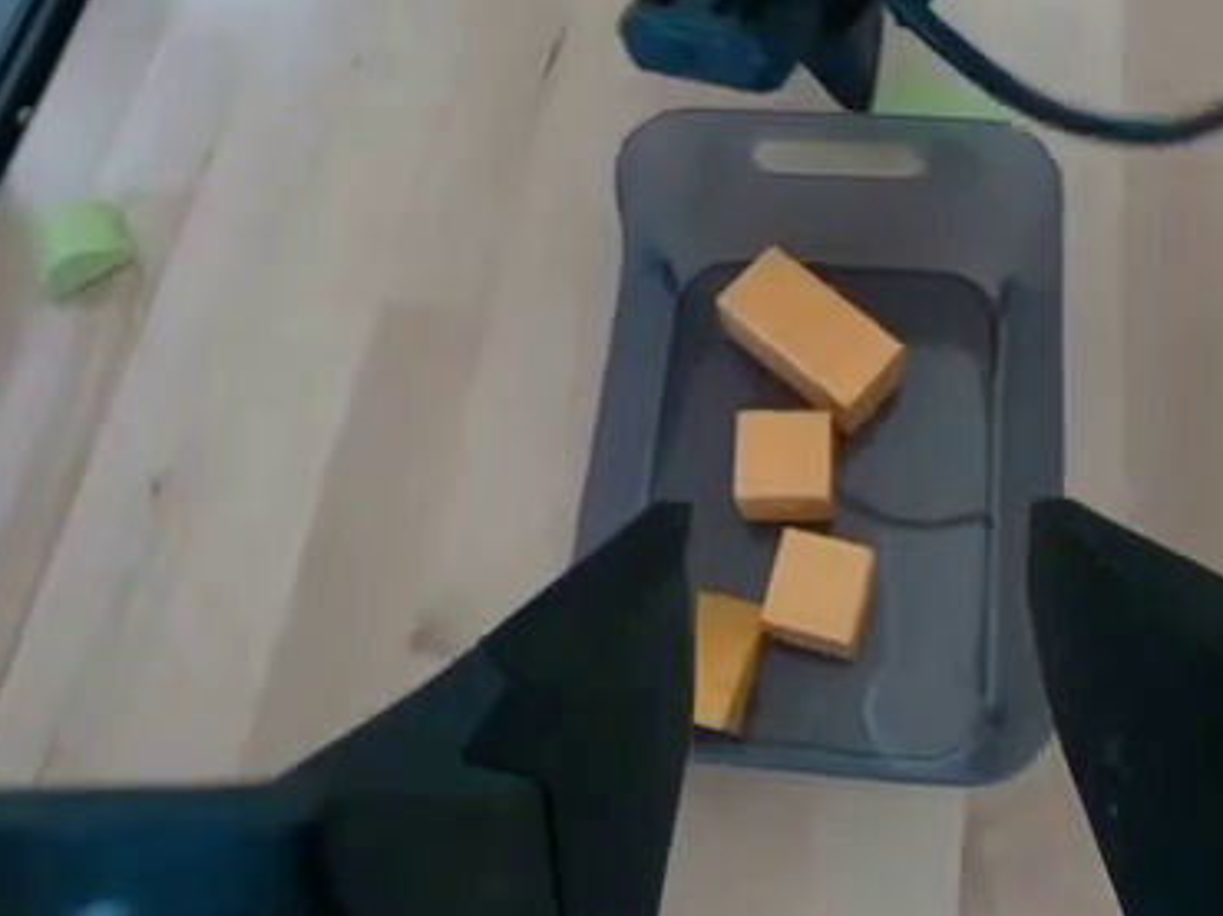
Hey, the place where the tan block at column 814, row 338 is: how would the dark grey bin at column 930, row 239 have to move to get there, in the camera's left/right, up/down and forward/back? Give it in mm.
44 millimetres to the left / 38 millimetres down / 39 millimetres back.
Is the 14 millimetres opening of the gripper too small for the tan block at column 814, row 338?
Yes.
